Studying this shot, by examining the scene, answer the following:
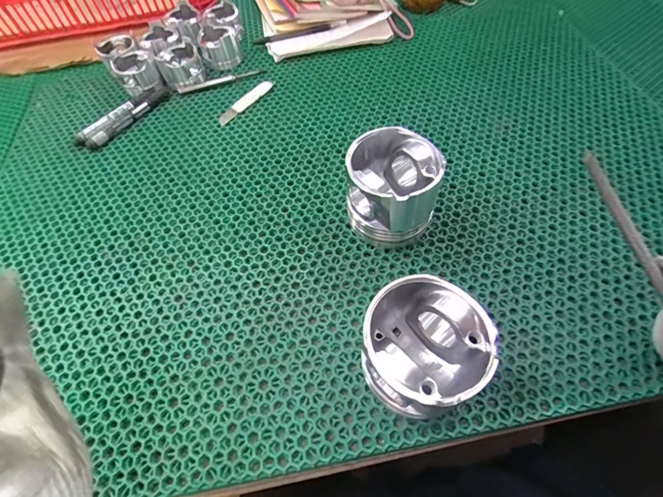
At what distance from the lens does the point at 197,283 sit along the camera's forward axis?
0.389 metres

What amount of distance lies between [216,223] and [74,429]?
0.269 metres

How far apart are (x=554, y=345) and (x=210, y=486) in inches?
12.79

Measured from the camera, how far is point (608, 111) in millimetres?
501

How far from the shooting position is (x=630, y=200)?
41.1 centimetres

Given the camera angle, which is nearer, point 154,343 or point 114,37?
point 154,343

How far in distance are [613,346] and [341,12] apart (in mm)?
624

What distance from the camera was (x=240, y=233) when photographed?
421mm

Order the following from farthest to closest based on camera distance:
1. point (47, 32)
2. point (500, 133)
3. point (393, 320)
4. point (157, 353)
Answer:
point (47, 32) > point (500, 133) > point (157, 353) > point (393, 320)

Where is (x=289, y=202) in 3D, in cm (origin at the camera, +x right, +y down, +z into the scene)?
(-5.3, -5.7, 44.2)

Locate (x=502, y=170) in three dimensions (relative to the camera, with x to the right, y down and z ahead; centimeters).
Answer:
(21.4, -9.8, 44.8)

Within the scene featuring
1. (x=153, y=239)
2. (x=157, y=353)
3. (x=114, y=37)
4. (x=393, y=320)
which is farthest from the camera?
(x=114, y=37)

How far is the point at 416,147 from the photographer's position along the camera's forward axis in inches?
14.37

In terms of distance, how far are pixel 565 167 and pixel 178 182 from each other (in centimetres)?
49.3

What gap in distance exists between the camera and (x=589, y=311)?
13.65 inches

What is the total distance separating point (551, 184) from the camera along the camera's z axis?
1.414ft

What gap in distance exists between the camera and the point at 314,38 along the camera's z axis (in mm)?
602

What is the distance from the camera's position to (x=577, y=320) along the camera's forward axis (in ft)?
1.128

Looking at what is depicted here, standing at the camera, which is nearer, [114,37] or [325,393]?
[325,393]

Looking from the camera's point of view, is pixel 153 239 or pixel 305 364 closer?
pixel 305 364

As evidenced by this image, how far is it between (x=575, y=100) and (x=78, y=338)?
2.296 ft

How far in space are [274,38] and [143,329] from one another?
50.6cm

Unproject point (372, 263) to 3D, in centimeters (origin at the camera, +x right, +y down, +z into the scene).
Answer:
(4.4, 1.6, 38.9)
